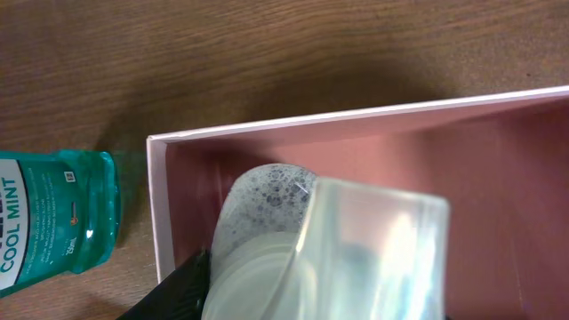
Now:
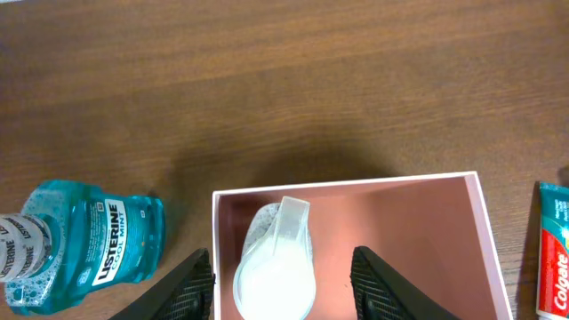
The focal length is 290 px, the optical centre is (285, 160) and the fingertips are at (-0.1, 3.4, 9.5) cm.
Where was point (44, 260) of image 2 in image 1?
out of view
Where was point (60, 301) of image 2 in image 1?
out of view
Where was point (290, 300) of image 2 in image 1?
out of view
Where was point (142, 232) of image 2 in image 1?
[71, 204]
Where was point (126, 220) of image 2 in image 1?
[25, 191]
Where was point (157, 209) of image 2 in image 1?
[106, 166]
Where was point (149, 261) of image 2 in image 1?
[99, 242]
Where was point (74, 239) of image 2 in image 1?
out of view
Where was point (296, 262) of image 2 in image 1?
out of view
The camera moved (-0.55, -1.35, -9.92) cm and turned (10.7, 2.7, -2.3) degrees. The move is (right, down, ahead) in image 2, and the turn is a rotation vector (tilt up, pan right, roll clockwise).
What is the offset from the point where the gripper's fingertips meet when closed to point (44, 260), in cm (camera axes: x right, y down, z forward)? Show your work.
Match in image 1: out of view, so can't triangulate
Depth ≈ 15.6 cm
Right of the camera ≈ -13.2 cm
Down from the camera ≈ 5.5 cm
Offset = (right, down, depth) − fingertips = (-13.2, 5.5, 15.6) − (-0.1, 3.4, 9.5) = (-13.1, 2.1, 6.1) cm
Between the fingers? no
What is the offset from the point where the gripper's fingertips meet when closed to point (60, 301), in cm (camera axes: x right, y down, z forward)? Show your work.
Match in image 1: out of view, so can't triangulate
Depth ≈ 16.5 cm
Right of the camera ≈ -13.0 cm
Down from the camera ≈ 8.2 cm
Offset = (right, down, depth) − fingertips = (-13.0, 8.2, 16.5) − (-0.1, 3.4, 9.5) = (-12.9, 4.8, 7.0) cm
Between the fingers? no
